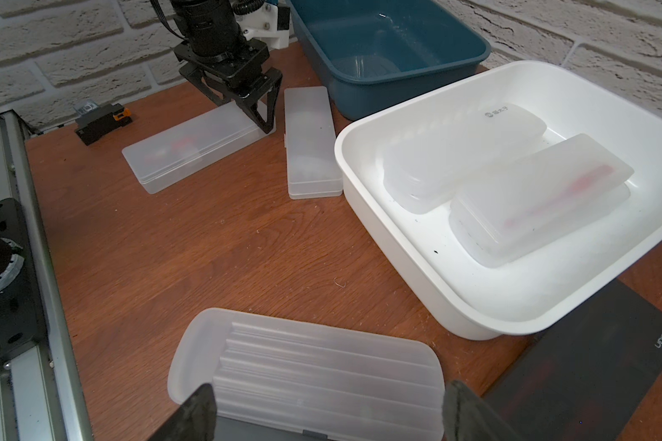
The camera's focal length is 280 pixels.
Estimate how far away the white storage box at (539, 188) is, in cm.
30.0
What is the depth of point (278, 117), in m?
0.441
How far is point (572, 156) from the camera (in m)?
0.311
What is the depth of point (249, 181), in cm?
36.8
